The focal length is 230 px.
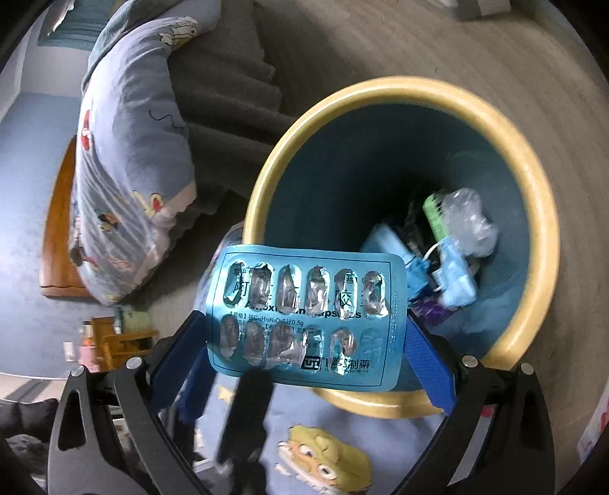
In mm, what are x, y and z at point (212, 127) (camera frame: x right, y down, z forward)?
(-135, -185, 304)

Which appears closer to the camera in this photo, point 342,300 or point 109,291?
point 342,300

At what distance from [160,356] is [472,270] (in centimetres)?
31.5

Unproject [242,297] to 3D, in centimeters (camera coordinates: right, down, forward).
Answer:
(-2.8, 2.3, 10.9)

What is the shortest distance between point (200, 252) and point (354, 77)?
31.08 inches

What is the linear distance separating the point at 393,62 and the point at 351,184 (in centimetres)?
41.7

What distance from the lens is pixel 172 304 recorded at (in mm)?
1056

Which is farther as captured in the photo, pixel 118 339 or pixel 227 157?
pixel 118 339

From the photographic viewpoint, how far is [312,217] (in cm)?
26.9

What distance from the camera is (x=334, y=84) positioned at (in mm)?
495

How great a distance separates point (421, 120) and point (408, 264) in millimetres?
182

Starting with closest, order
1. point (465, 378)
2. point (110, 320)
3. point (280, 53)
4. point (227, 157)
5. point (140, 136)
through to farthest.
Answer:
point (465, 378)
point (140, 136)
point (227, 157)
point (280, 53)
point (110, 320)

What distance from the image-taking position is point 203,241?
83.4 cm

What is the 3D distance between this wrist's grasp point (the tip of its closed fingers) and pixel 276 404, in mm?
183

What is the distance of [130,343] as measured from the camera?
51.98 inches

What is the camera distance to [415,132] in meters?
0.176

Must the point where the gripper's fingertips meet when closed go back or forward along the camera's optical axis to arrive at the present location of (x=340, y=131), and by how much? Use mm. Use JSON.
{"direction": "forward", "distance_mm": 68}

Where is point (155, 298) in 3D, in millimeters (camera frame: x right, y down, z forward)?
(-954, 319, 1290)

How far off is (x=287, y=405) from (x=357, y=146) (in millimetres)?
290

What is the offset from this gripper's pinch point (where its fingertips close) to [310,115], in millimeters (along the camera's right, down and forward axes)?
(7, -158, 58)

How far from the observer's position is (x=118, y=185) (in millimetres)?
227

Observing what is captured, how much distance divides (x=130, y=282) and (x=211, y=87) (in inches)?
41.50

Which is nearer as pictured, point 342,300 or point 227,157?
point 342,300

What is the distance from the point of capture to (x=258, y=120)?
33.2 centimetres

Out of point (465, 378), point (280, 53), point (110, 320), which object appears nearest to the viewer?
point (465, 378)

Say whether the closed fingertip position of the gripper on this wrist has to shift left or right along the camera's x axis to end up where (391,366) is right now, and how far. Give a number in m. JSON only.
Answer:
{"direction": "right", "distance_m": 0.041}

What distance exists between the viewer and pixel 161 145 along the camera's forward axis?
0.189 meters
